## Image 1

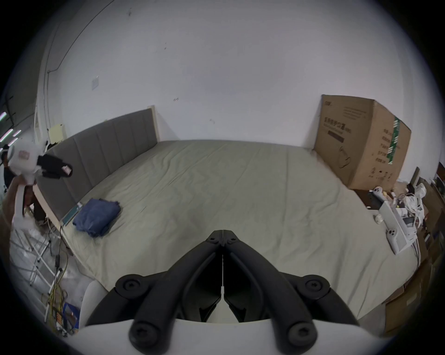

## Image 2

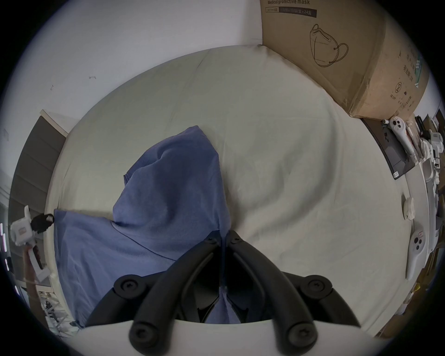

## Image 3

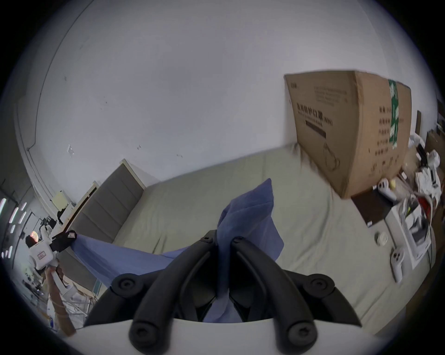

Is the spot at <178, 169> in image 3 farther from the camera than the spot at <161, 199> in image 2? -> Yes.
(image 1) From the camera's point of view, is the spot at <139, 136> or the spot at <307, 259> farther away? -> The spot at <139, 136>.
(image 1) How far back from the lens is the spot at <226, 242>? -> 0.086 meters.
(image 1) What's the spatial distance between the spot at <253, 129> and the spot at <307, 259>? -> 0.993 meters.
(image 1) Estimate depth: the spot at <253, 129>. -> 1.031 meters.
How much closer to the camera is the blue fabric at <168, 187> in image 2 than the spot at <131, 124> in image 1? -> 0.685 meters.
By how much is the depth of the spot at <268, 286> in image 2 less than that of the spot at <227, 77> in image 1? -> 0.794 meters.
